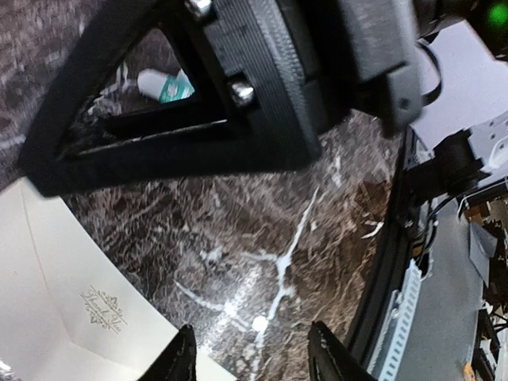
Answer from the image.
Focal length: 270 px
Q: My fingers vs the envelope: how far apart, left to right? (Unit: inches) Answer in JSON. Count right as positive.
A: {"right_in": -4.5}
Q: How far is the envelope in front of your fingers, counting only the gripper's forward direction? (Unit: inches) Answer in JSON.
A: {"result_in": 1.2}
